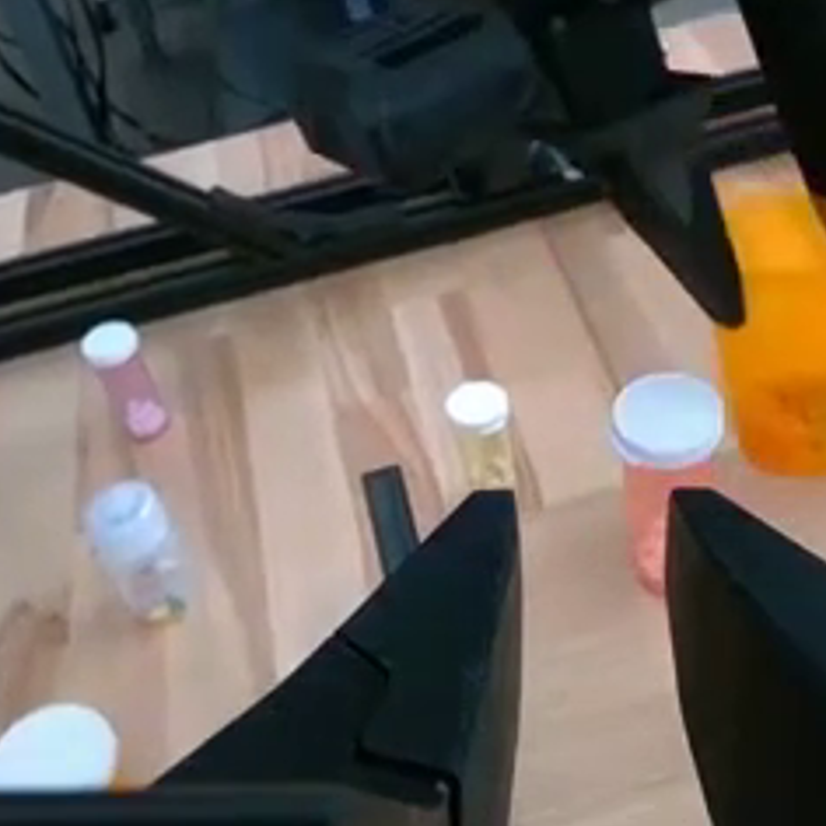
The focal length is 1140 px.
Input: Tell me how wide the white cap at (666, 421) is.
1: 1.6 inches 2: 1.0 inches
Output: 2
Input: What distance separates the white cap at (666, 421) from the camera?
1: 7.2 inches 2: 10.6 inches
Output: 2
